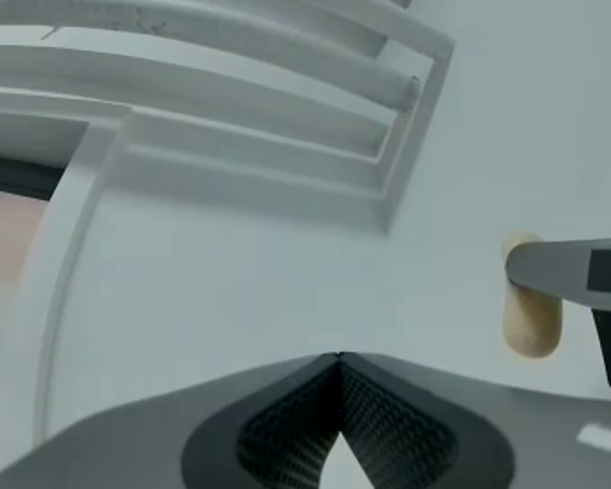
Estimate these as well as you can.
> Please tell me the depth of pixel (379,175) as seen from the camera. Measure in cm. Reply in plain English.
Roughly 106.4cm.
> Please tell me the depth of pixel (294,206) as seen from the camera. Measure in cm. Reply in plain English.
Roughly 88.8cm.
> Please tell me the depth of pixel (420,91) as seen from the camera. Measure in cm. Reply in plain English.
Roughly 85.4cm.
> Please tell me the depth of pixel (217,219) as seen from the camera. Measure in cm. Reply in plain English.
Roughly 79.3cm.
> Please tell me the depth of pixel (204,132) as seen from the camera. Measure in cm. Reply in plain English.
Roughly 89.6cm.
> Please tell me the depth of pixel (570,222) as seen from the camera. Measure in cm. Reply in plain English.
Roughly 35.2cm.
> Would you say pixel (191,17) lies more than 200cm from where the camera is?
No
> What is the direct line distance between pixel (217,219) and pixel (420,91) (cm)? Reply in plain English.
approx 84.0cm
